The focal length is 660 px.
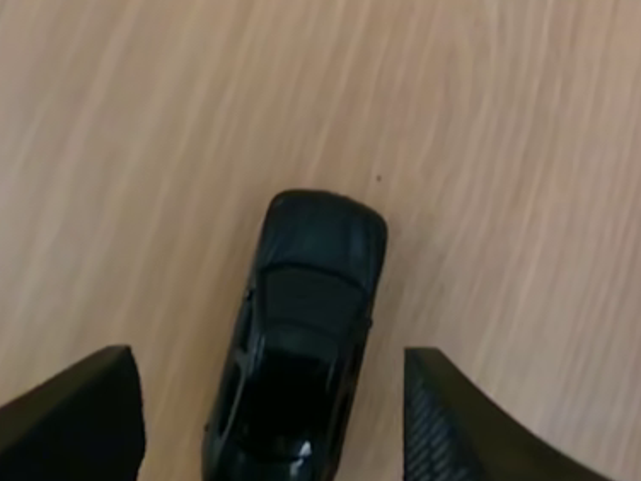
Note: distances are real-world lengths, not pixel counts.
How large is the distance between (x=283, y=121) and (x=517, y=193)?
2.35 inches

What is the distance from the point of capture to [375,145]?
15.9 cm

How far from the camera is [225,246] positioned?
15.6cm

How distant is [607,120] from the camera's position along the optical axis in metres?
0.16

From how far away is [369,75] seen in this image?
160 millimetres

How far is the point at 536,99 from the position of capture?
0.16 meters

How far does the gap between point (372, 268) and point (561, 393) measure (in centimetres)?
5.9

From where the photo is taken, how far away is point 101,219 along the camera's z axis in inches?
6.11

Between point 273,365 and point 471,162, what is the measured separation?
7.0cm

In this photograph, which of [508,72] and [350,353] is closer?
[350,353]

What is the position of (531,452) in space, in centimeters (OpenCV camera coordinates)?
(2.6, 2.7, 8.4)

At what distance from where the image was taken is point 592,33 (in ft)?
0.54

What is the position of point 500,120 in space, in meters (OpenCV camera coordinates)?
(0.045, -0.030, 0.161)

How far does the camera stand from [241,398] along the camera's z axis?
133mm

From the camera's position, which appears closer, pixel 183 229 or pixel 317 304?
pixel 317 304

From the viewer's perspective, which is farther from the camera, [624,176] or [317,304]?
[624,176]

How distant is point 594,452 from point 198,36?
13.8 centimetres

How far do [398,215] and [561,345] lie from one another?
0.165 feet

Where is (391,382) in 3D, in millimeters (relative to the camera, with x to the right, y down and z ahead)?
(17, 33, 157)

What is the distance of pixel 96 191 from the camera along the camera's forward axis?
15.6cm

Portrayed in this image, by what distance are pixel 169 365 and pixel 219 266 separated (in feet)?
0.08
